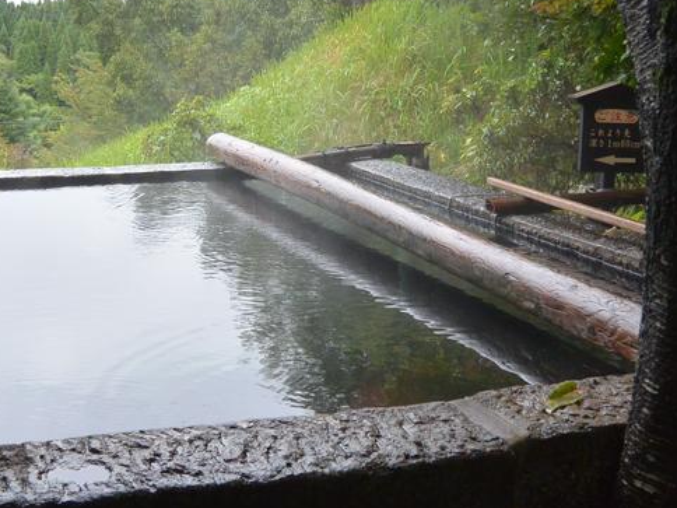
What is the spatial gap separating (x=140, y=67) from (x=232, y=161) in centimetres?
1082

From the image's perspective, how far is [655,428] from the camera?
2006 millimetres

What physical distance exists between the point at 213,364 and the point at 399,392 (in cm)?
65

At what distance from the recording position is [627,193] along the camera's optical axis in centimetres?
477

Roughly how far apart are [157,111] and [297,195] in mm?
12070

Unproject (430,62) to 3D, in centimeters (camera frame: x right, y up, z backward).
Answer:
(99, 210, -1002)

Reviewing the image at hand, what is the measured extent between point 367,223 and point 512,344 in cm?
138

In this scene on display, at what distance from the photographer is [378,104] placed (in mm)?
9866

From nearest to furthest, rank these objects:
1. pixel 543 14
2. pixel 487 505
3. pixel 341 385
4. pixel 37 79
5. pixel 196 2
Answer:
pixel 487 505 → pixel 341 385 → pixel 543 14 → pixel 196 2 → pixel 37 79

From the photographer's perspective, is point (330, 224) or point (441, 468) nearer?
point (441, 468)

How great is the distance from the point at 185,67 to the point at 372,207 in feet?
40.2

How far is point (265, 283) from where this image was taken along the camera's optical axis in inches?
163

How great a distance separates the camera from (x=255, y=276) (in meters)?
4.24

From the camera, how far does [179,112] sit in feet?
35.4

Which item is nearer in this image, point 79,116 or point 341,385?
point 341,385

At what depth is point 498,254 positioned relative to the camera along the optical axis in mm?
3540

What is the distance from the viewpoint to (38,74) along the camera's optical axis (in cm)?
2332

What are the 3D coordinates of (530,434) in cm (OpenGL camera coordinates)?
(41, -39, -211)

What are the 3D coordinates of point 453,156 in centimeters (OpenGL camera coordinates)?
(108, 94, -882)

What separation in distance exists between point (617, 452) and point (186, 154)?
8.67 metres

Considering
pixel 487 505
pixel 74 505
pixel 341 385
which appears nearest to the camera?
pixel 74 505

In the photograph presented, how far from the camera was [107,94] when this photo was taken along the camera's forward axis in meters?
17.1

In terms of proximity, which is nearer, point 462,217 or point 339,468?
point 339,468
